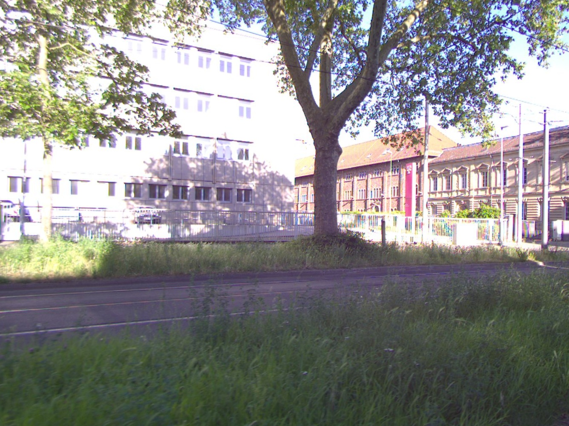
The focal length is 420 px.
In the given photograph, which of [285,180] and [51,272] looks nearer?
[51,272]

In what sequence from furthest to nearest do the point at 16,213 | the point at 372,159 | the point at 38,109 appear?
1. the point at 372,159
2. the point at 16,213
3. the point at 38,109

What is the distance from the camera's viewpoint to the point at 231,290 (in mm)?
8711

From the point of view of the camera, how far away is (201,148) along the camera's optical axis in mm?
46805

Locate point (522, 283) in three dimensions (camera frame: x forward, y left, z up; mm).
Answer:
(5656, -3358, -954)

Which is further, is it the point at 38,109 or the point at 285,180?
the point at 285,180

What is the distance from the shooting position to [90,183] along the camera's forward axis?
138 ft

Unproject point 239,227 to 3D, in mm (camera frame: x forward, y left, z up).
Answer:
(31084, 3258, -1033)

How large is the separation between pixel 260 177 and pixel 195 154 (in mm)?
7677

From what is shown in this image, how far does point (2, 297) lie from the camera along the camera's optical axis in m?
7.84

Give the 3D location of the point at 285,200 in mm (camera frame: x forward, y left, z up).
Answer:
(50823, -175, 1416)

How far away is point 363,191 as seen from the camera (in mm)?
76319

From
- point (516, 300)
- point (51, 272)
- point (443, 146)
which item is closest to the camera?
point (516, 300)

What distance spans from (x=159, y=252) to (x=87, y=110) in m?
4.20

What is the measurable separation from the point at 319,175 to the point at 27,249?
8726 millimetres

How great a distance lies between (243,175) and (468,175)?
30038mm

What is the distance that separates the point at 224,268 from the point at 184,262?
40.0 inches

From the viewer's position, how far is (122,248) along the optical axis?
11.6 m

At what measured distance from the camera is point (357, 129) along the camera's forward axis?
72.1 feet

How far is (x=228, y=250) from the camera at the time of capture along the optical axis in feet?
42.7

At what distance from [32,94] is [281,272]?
788 cm

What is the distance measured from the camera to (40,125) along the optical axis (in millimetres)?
11951

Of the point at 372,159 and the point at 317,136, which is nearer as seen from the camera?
the point at 317,136
